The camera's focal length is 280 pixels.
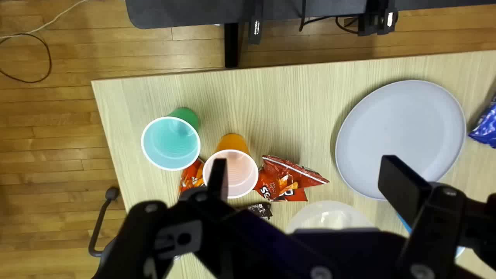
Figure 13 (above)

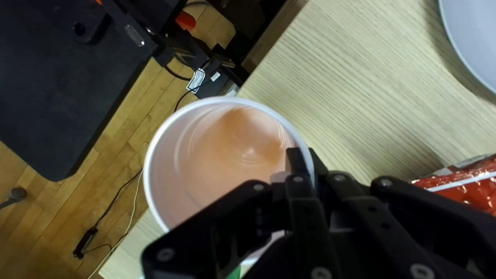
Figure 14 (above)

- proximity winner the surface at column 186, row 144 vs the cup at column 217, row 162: The surface at column 186, row 144
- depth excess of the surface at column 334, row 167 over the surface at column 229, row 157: 55 millimetres
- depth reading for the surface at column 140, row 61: 268 millimetres
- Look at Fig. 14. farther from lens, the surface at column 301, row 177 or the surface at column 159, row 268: The surface at column 301, row 177
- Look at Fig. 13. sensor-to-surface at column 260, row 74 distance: 535 millimetres
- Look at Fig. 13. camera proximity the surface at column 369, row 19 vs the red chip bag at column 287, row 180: The surface at column 369, row 19
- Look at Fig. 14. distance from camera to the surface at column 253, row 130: 261 millimetres
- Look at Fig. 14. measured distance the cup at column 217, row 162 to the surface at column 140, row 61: 124 millimetres
